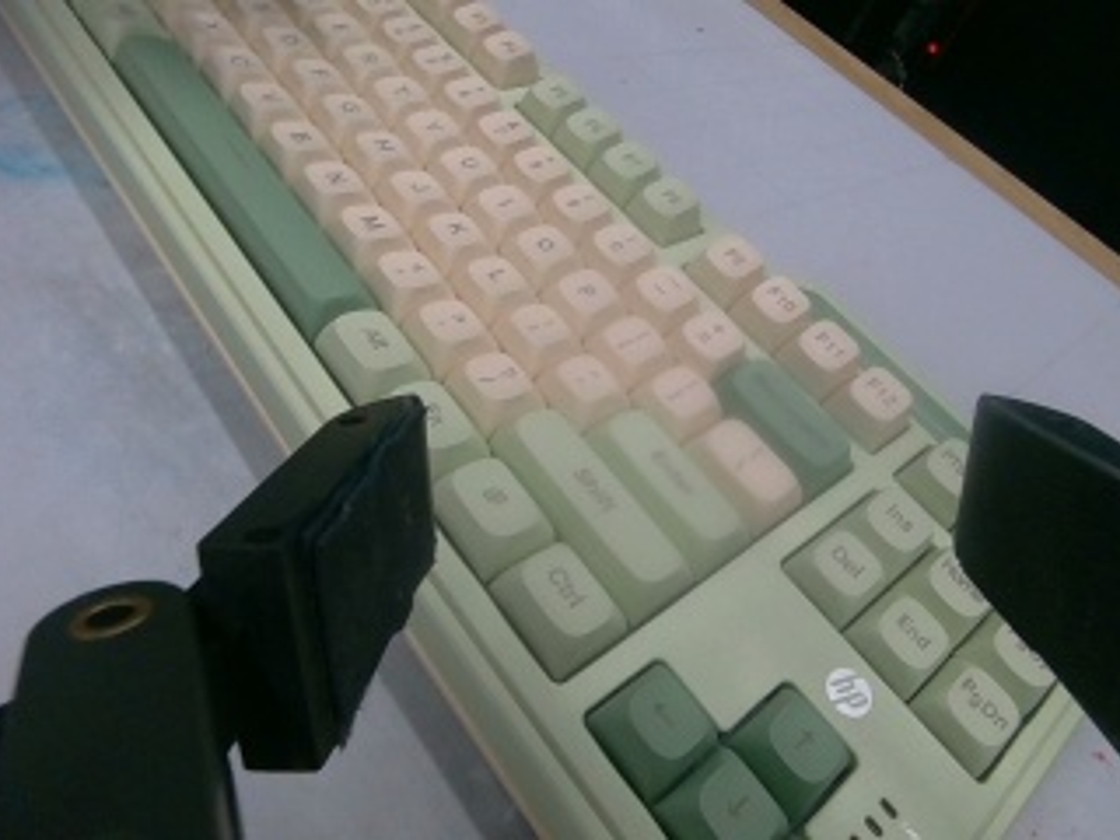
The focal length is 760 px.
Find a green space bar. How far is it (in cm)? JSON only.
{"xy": [306, 271], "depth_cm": 17.5}
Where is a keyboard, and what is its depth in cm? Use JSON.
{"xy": [726, 659], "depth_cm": 15.1}
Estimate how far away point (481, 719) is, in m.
0.14
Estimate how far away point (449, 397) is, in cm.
16.5
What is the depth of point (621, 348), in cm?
18.9
